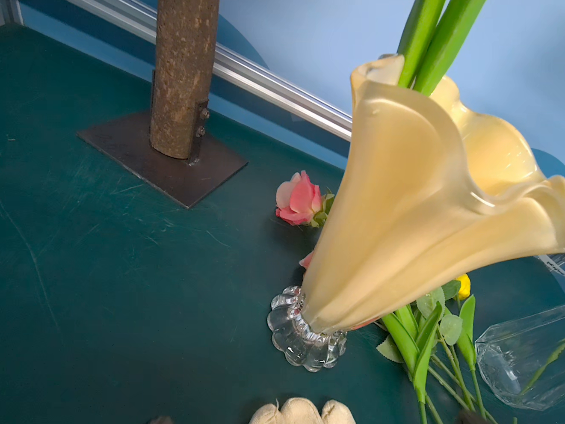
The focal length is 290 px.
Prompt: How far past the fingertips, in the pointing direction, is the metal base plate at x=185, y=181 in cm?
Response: 27

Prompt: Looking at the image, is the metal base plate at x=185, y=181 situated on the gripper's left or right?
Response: left

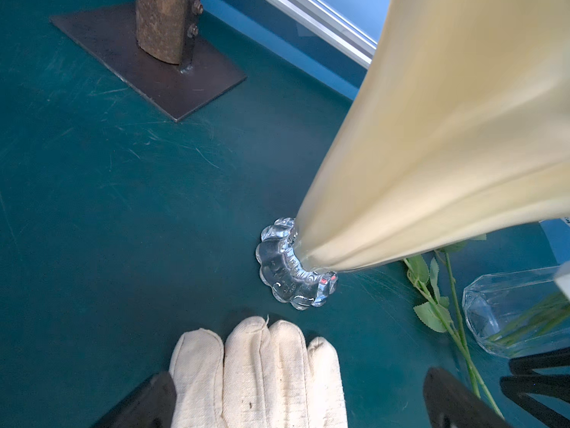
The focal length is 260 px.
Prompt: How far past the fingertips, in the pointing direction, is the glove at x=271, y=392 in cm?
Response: 5

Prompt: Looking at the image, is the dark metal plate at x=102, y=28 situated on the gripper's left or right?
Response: left

